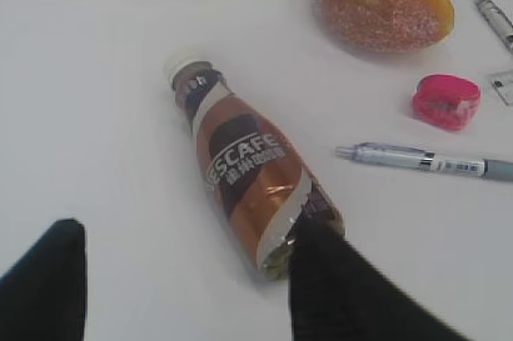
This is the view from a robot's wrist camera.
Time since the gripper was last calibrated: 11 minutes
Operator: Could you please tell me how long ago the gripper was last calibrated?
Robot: 11 minutes
Operator: How far in front of the tool tip does the coffee at (245, 170) sit along the gripper's axis, ignoring sideways offset? Roughly is fine.
Robot: 0.21 m
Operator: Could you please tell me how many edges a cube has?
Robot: 12 edges
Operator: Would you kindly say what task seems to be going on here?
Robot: The gripper seems to be approaching a bottle, perhaps to pick it up.
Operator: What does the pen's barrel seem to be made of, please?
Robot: It seems to be made of plastic.
Operator: Determine whether the coffee at (245, 170) is positioned to the right of the gripper in the frame.
Robot: yes
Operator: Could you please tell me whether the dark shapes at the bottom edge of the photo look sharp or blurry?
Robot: They look blurry and out of focus.
